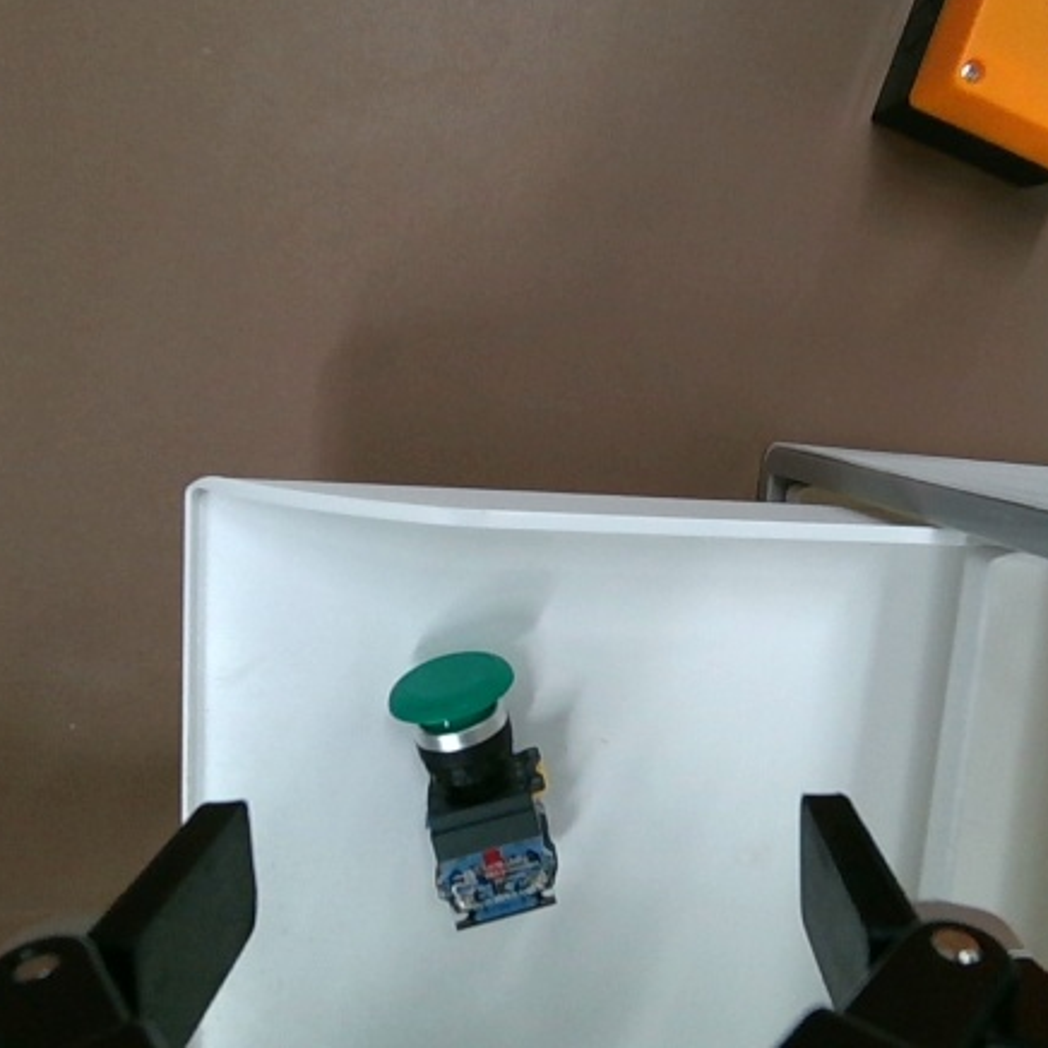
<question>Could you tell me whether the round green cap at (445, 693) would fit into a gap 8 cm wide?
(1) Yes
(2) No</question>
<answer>(1)</answer>
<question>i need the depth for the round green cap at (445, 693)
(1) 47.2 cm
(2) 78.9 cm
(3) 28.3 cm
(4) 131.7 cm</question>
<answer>(3)</answer>
